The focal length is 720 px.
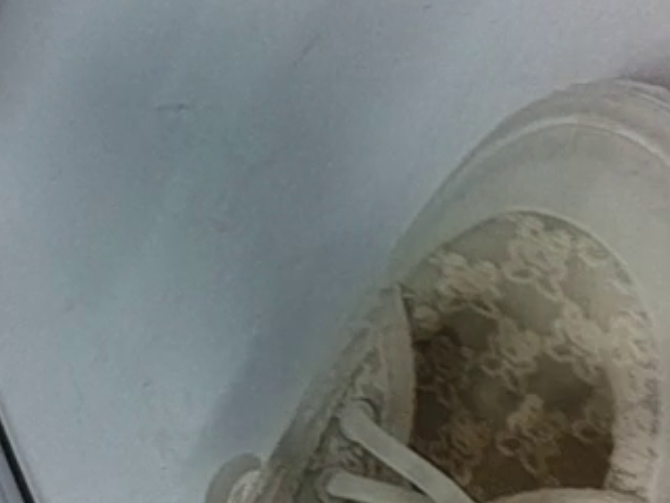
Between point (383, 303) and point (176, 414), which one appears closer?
point (383, 303)

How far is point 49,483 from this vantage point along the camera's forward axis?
12.84 inches

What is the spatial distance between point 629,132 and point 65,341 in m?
0.280

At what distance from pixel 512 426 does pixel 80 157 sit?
0.258 meters

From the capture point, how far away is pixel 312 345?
22.7 cm

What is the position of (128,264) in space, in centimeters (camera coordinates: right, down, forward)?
(-8.7, 0.6, 29.6)

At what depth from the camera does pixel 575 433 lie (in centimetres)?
13.8

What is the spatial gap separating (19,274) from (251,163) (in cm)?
18.2

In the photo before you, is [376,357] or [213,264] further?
[213,264]

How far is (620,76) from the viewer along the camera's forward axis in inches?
6.72

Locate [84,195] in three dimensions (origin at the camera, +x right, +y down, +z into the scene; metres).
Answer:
(-0.118, -0.026, 0.324)

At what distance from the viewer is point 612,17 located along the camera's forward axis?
0.173 m

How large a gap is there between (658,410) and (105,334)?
245 millimetres

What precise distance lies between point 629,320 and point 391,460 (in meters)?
0.053

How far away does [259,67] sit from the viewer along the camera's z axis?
255 millimetres

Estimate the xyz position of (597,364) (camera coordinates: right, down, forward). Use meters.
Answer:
(0.050, 0.022, 0.130)

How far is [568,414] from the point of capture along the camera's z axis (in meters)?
0.139

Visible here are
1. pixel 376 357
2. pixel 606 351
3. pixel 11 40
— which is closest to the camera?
pixel 606 351

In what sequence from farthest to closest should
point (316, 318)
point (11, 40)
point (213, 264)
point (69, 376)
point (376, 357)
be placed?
point (11, 40), point (69, 376), point (213, 264), point (316, 318), point (376, 357)

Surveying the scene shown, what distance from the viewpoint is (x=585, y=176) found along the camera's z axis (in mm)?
123

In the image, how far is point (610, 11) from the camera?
17.3 cm

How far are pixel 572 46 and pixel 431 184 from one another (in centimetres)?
5.6

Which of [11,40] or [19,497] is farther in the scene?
[11,40]
